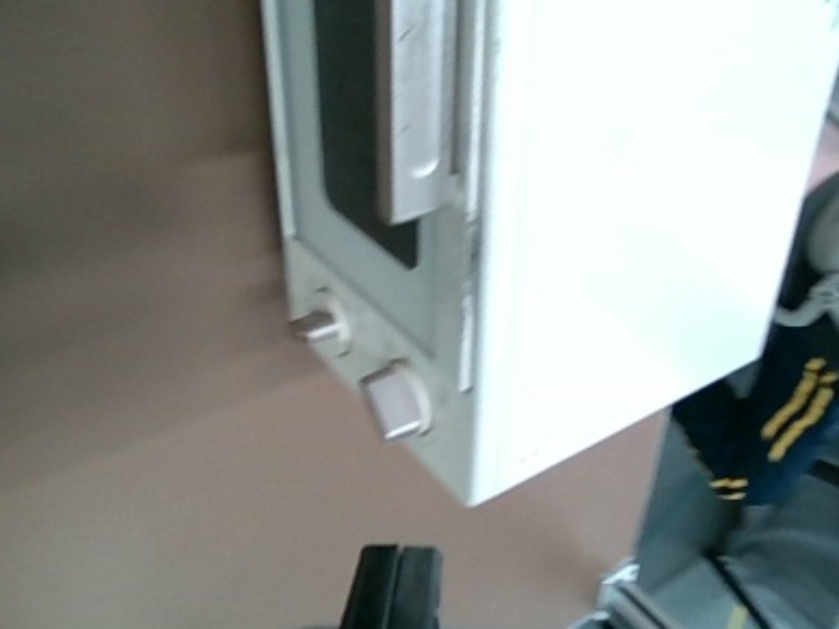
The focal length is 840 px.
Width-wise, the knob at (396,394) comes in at 2.6 centimeters.
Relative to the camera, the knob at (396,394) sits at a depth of 37.5 centimeters.
